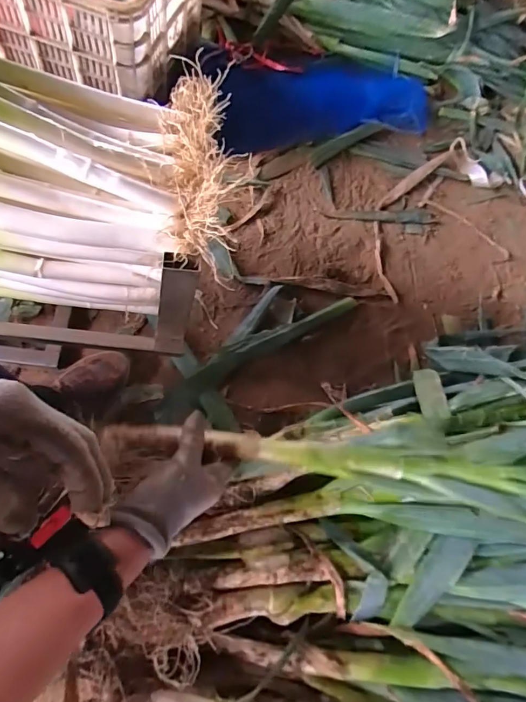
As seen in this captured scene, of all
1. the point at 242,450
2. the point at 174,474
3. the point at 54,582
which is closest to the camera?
the point at 54,582

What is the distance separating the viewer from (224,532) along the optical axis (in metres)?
0.56

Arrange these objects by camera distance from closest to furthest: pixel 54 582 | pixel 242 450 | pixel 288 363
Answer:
pixel 54 582
pixel 242 450
pixel 288 363

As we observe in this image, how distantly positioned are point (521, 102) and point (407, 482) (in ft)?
3.38

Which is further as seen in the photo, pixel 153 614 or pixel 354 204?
pixel 354 204

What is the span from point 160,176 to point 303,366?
419 mm

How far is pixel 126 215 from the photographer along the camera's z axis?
0.43 meters

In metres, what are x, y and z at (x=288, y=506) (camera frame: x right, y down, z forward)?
(0.027, 0.196, 0.574)

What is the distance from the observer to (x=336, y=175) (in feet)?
3.02

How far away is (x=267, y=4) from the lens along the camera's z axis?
0.96 meters

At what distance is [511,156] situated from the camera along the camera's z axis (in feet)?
3.41

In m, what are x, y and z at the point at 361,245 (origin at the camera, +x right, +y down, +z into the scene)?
(0.189, -0.215, 0.879)

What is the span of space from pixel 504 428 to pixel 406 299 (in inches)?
12.48

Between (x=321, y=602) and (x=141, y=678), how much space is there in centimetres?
22.5

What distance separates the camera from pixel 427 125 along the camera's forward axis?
38.95 inches

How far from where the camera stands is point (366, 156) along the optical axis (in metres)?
0.94

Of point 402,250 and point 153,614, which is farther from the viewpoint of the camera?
point 402,250

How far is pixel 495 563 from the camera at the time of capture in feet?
1.93

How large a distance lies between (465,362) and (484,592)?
0.32 metres

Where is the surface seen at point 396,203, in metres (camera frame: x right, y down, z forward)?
(0.268, -0.310, 0.916)

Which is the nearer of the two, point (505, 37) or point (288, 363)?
point (288, 363)

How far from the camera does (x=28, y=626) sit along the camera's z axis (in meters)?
0.30

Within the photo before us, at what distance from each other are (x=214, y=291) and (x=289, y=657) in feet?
1.78
